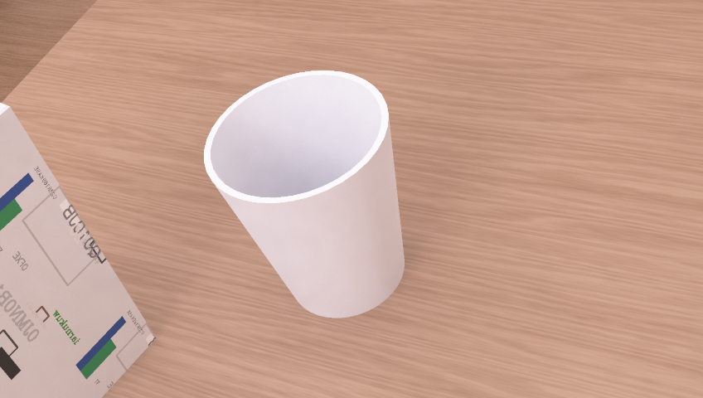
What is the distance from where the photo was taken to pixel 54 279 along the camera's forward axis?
1.427ft

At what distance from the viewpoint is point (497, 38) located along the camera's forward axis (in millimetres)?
596

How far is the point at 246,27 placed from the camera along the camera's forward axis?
66.7 cm

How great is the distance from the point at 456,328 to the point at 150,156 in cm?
23.3

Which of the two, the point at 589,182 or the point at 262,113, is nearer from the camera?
the point at 262,113

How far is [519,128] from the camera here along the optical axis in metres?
0.539

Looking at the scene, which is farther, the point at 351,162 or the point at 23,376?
the point at 351,162

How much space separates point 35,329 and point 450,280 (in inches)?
7.42

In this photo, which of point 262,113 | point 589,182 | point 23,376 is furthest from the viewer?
point 589,182

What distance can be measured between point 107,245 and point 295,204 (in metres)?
0.185

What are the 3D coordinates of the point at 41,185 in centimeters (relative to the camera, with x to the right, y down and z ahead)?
(-12.7, -0.6, 41.5)

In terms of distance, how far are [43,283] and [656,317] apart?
26.3cm

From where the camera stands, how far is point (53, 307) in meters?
0.439

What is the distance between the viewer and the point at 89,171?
602 mm

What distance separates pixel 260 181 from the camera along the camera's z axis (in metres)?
0.477

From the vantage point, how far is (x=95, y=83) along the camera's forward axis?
2.181ft

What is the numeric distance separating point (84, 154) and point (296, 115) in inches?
7.75

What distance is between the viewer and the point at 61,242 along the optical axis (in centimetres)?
43.2

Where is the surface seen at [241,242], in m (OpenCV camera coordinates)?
(-0.057, 0.023, 0.530)

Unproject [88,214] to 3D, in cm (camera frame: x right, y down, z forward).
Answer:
(-14.9, 0.9, 57.5)

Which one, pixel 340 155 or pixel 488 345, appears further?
pixel 340 155

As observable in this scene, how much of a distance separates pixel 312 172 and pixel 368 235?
0.066 meters

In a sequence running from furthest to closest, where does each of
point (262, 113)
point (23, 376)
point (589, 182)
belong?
point (589, 182), point (262, 113), point (23, 376)
